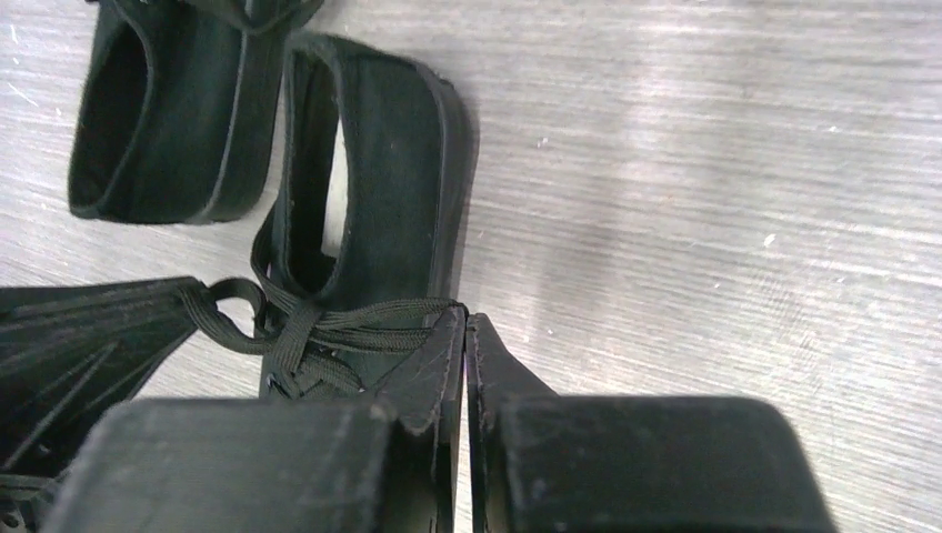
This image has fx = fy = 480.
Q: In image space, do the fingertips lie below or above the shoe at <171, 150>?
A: below
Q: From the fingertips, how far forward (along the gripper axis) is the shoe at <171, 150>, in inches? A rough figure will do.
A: 4
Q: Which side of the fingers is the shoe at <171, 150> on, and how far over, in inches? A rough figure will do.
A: left by 5
